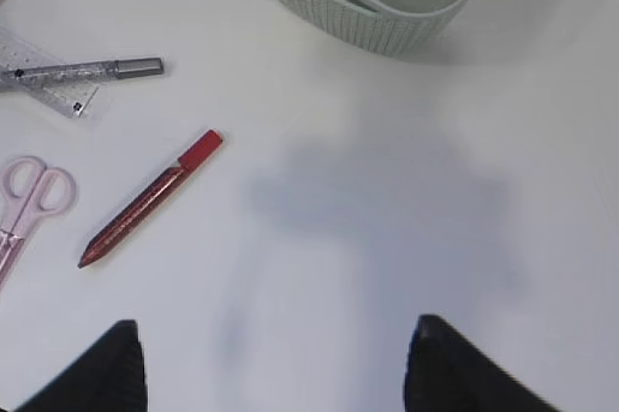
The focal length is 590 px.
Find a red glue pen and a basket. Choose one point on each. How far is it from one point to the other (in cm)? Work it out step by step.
Red glue pen: pixel (150, 199), depth ~ 40.5 cm
Basket: pixel (373, 5), depth ~ 33.7 cm
Gap across the image ~ 17.9 cm
Depth gap = 40.5 - 33.7 = 6.8 cm
Straight-line distance = sqrt(gap across the image**2 + depth gap**2) = sqrt(17.9**2 + 6.8**2) = 19.1 cm
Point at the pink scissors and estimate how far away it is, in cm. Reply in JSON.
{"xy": [10, 234], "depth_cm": 41.3}
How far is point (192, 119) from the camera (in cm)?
42.5
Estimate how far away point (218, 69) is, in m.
0.43
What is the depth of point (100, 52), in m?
0.44
